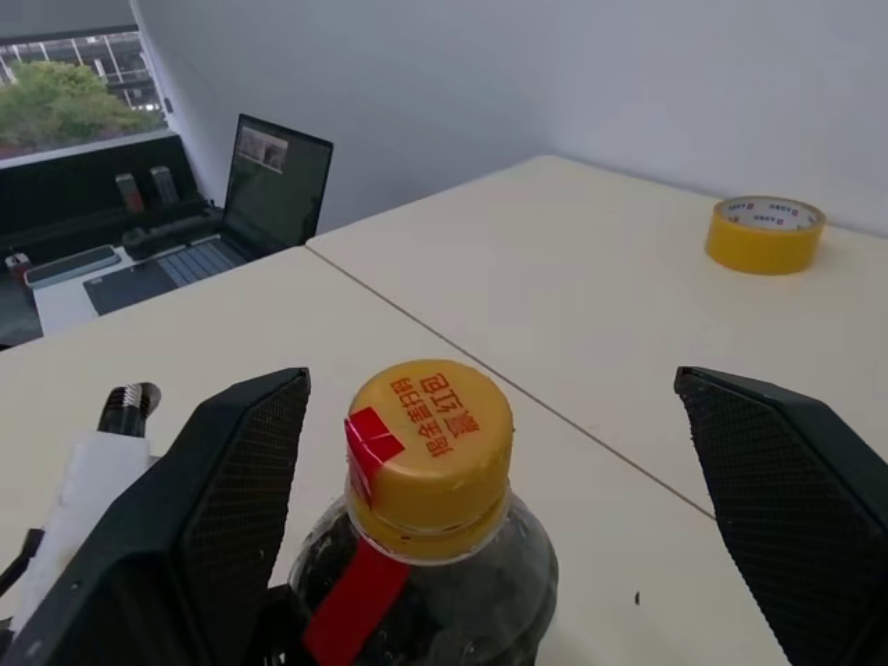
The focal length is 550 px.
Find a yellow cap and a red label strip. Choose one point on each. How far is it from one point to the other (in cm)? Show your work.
Yellow cap: at (430, 422), depth ≈ 9.1 cm
Red label strip: at (375, 444), depth ≈ 8.8 cm
Gap in the image plane ≈ 0.9 cm
Depth gap = 9.1 - 8.8 = 0.3 cm
Straight-line distance = √(gap in the image plane² + depth gap²) = √(0.9² + 0.3²) = 0.9 cm
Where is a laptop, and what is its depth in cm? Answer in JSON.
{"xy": [279, 172], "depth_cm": 81.9}
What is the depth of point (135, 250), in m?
0.858
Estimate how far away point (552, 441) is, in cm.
32.3
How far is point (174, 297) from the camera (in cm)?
52.6
